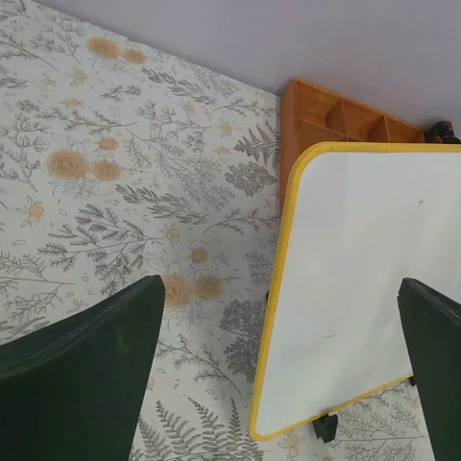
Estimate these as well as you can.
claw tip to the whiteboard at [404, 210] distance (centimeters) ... 22
